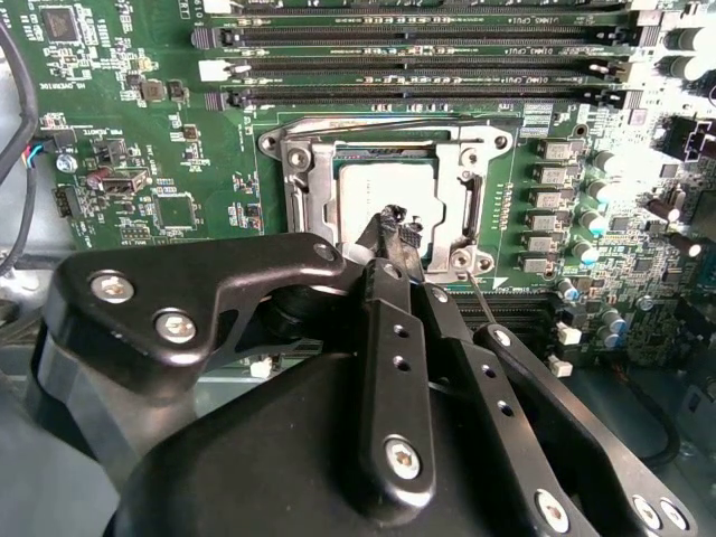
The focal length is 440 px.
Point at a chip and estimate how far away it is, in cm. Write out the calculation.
Pixel: (58, 19)
Edge pixels: (45, 27), (75, 22)
Apparent span = √((75 - 45)² + (27 - 22)²) = 30 px
True span ≈ 1.2 cm
Distance = focal length · true span / apparent span = 440 · 1.2 / 30 = 17.6 cm
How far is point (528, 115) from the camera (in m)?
0.175
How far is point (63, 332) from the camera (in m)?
0.069
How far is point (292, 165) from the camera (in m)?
0.178
